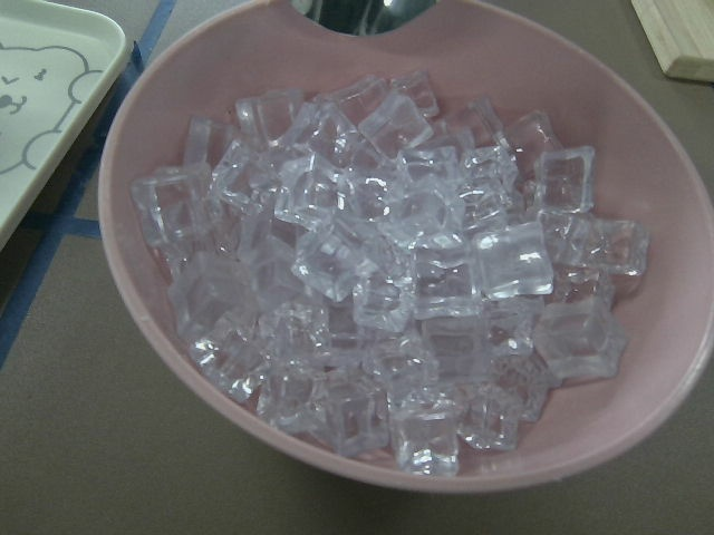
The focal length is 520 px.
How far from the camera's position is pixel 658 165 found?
0.199 m

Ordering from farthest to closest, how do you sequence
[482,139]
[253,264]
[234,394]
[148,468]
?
1. [482,139]
2. [148,468]
3. [253,264]
4. [234,394]

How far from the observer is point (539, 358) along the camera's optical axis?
190 mm

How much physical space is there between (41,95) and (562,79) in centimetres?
27.6

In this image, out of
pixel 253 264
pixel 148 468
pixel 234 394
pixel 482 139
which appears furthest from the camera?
pixel 482 139

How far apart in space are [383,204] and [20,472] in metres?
0.173

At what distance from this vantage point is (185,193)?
17.6 centimetres

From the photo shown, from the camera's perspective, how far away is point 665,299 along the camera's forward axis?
0.600 feet

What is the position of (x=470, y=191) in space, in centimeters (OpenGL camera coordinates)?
(4.5, 3.2, -20.7)

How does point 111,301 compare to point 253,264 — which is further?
point 111,301

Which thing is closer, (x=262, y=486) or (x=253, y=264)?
(x=253, y=264)

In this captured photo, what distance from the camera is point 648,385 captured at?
158mm

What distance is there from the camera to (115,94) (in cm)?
30.2

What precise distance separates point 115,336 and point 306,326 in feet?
0.342

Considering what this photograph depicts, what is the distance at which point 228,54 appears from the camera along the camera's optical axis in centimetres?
20.3

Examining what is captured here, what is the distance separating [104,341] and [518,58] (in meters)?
0.221

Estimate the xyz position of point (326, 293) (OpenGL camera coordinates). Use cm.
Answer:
(-1.1, -0.8, -18.2)

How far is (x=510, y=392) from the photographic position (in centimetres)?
18.3

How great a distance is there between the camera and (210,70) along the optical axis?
0.200 metres

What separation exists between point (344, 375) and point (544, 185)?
0.376 feet

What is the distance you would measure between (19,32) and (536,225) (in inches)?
12.79

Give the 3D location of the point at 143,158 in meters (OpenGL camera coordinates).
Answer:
(-0.072, 0.038, -0.174)

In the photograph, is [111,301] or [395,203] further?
[111,301]
